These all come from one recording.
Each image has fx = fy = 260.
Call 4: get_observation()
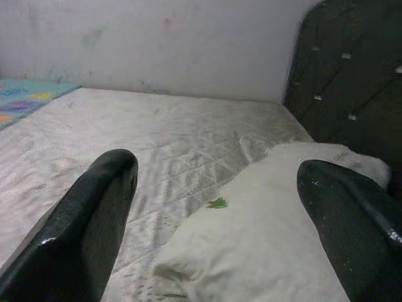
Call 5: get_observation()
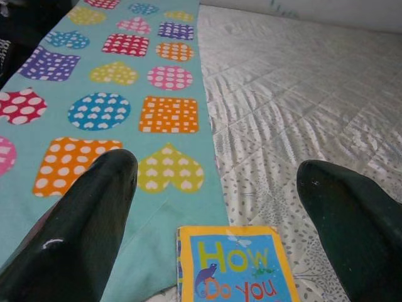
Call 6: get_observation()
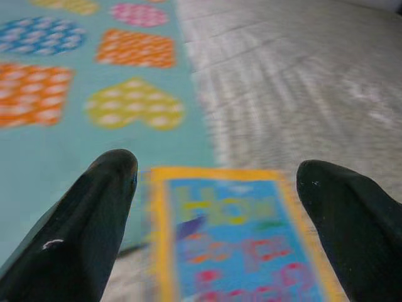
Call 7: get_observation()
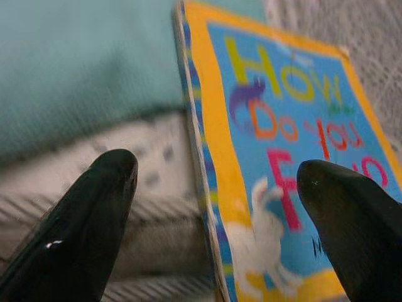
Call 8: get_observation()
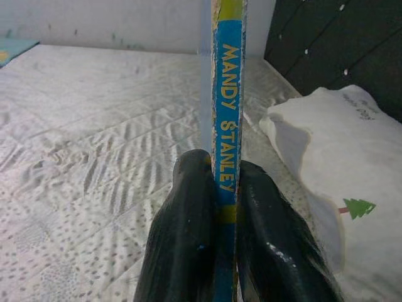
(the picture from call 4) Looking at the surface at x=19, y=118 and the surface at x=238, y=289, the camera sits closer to the surface at x=238, y=289.
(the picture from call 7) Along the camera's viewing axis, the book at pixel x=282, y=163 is 14 cm out.
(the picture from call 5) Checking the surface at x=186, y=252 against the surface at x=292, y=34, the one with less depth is the surface at x=186, y=252.
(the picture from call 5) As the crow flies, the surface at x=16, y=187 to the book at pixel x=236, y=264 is 35 cm.
